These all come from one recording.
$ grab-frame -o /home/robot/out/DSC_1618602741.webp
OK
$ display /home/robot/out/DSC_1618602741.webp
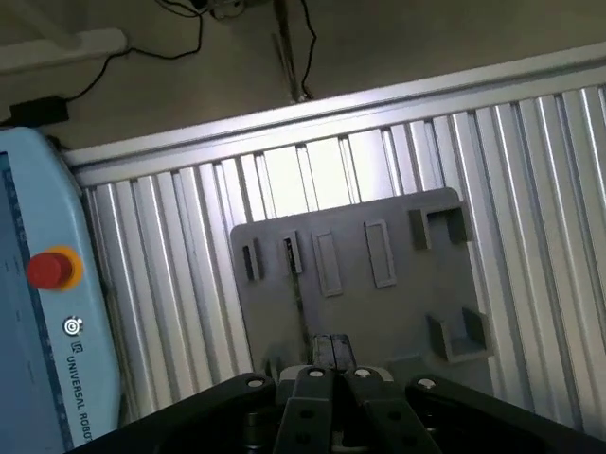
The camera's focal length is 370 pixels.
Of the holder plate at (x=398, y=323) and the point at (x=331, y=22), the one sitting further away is the point at (x=331, y=22).
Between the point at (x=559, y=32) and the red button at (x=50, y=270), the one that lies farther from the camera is the point at (x=559, y=32).
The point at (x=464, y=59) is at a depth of 113.5 cm.
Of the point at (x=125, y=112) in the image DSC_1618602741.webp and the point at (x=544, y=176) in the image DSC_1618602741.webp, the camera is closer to the point at (x=544, y=176) in the image DSC_1618602741.webp.
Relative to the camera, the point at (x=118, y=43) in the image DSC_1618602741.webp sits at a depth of 118.3 cm.
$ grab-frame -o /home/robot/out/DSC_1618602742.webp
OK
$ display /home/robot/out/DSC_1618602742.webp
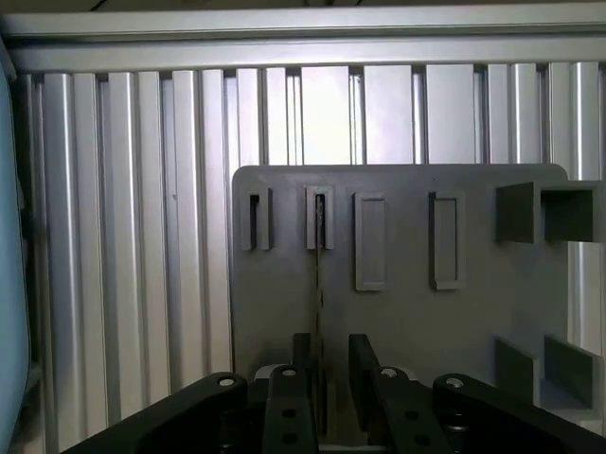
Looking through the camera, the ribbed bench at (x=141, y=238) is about 23.5 cm away.
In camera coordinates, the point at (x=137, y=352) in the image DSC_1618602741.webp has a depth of 34.6 cm.
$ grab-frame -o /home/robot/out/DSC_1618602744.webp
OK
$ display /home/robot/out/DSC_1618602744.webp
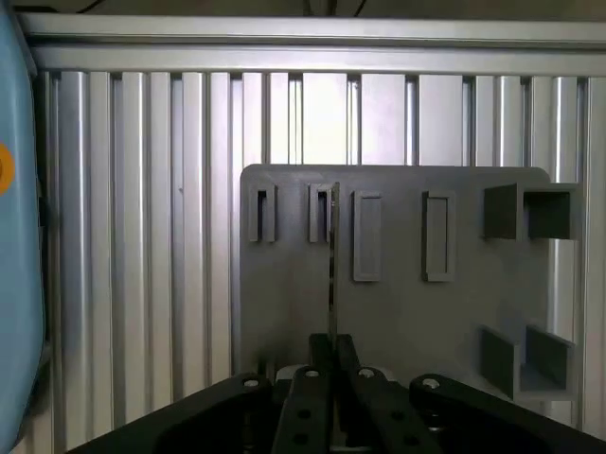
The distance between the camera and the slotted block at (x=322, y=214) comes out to 24.0 cm.
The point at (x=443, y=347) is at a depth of 24.7 cm.
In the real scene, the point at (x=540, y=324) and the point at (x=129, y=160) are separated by 29.9 cm, point to point.
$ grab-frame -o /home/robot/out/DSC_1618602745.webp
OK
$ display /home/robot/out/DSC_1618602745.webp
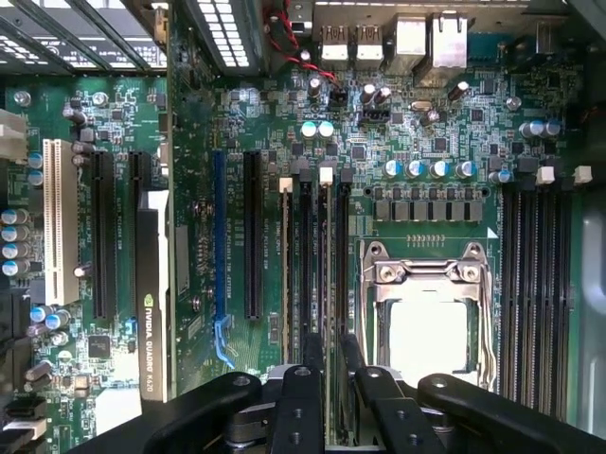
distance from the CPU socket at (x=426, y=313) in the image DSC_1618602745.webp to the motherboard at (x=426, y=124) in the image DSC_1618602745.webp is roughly 10.3 cm
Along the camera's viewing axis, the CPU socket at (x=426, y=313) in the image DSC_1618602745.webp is 20.2 cm out.
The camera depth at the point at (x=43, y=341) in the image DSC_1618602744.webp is 21.8 cm.
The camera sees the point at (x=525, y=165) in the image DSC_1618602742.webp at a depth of 22.9 cm.
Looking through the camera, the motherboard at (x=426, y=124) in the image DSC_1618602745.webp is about 20.3 cm away.
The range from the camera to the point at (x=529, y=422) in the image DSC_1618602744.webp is 8.2 cm.
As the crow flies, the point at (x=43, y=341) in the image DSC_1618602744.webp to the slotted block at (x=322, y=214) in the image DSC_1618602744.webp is 18.4 cm.
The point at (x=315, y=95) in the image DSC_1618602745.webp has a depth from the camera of 20.3 cm.
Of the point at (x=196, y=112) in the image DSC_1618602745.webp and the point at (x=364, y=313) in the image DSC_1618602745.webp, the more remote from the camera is the point at (x=364, y=313) in the image DSC_1618602745.webp.
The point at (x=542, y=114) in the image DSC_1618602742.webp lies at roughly 23.8 cm from the camera.
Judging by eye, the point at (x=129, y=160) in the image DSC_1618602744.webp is 24.9 cm from the camera.
